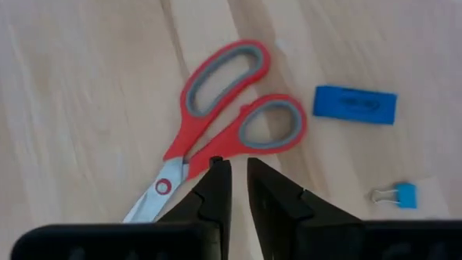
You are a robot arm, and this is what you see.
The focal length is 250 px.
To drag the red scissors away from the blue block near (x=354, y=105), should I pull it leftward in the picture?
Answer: yes
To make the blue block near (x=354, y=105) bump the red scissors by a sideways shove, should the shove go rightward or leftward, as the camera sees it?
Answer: leftward
